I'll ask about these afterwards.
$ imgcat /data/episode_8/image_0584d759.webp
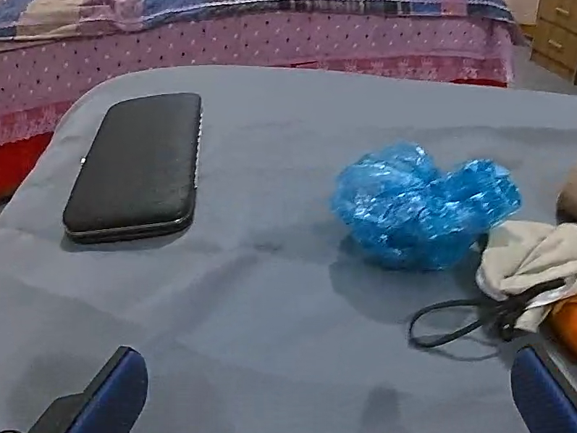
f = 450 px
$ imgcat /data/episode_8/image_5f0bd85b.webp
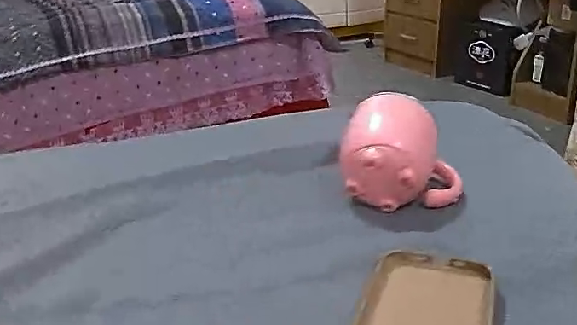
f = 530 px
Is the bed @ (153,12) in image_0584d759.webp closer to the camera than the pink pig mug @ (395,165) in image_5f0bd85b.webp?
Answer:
no
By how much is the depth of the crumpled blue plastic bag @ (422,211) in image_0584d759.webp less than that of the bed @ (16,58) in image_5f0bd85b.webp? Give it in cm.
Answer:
74.8 centimetres
